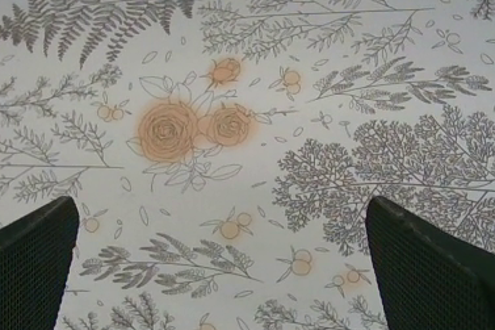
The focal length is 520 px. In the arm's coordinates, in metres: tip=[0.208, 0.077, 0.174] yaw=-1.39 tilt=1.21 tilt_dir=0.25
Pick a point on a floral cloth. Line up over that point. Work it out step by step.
Floral cloth: at (225, 19)
Going straight down, the gripper lands at: (269, 265)
Gap right in the image ≈ -0.028 m
Gap up in the image ≈ 0.168 m
Image right, in the arm's axes = (cos(yaw), sin(yaw)) = (cos(-1.39), sin(-1.39)) = (0.180, -0.984)
Image up, in the arm's axes = (-sin(yaw), cos(yaw)) = (0.984, 0.180)
Move = gap right * image right + gap up * image up = -0.028 * (0.180, -0.984) + 0.168 * (0.984, 0.180) = (0.160, 0.058) m
New position = tip + move = (0.208, 0.077) + (0.160, 0.058) = (0.368, 0.135) m
Distance to move = sqrt(0.160^2 + 0.058^2) = 0.170 m
Already lined up (within 0.02 m)? 0.170 >= 0.02, so no
